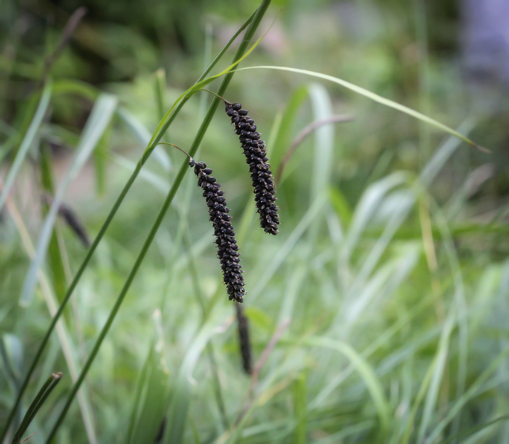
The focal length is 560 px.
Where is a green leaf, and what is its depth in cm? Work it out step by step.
Position in the image: (375, 98)
Endpoints: (236, 69), (484, 149)
Size in the image = sqrt((484 - 236)^2 + (149 - 69)^2) = 261 px
True size ≈ 7.2 cm
Depth = focal length * true size / size in the image = 560 * 7.2 / 261 = 15.4 cm
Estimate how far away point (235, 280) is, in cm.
14.4
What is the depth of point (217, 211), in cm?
14.4
